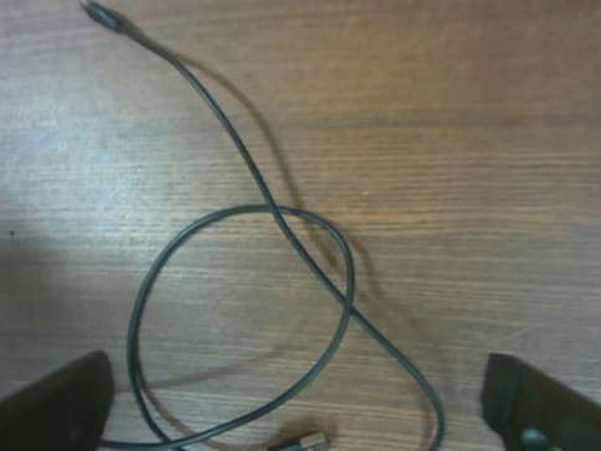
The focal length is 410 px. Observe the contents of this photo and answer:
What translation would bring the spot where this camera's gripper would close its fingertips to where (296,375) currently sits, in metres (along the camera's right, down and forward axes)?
(-0.003, 0.039, 0.106)

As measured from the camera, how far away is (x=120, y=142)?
0.697ft

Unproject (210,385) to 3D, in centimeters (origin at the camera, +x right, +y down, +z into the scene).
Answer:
(-4.6, 8.1, 20.7)

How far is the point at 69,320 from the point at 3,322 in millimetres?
41

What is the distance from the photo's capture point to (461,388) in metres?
0.189

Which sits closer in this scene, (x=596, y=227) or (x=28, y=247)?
(x=596, y=227)

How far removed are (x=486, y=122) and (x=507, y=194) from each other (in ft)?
0.114

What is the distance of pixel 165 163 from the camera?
209 millimetres

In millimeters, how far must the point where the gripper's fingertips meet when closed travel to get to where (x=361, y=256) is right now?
106

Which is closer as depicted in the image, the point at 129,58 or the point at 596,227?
the point at 596,227

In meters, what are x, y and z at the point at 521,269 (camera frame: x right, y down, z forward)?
(0.101, 0.020, 0.184)

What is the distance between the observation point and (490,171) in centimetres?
18.5

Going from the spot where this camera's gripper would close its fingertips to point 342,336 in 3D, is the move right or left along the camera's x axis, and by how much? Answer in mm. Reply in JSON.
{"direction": "right", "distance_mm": 19}

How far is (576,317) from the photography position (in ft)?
0.593

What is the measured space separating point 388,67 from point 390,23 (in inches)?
0.82

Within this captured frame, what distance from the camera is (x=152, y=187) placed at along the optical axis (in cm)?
21.0

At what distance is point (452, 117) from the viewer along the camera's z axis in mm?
188

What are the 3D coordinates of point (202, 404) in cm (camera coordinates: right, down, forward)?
(-5.0, 9.2, 20.8)

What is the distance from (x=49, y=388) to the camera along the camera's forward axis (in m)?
0.072

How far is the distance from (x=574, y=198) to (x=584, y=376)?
0.080 m

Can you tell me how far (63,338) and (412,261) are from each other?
0.189 metres

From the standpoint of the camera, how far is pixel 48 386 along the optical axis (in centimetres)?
7.3

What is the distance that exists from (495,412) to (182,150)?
17.6 cm

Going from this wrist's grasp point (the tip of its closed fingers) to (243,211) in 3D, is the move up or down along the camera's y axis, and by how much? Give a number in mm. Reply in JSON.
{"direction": "up", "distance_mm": 42}

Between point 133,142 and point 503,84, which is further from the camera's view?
point 133,142
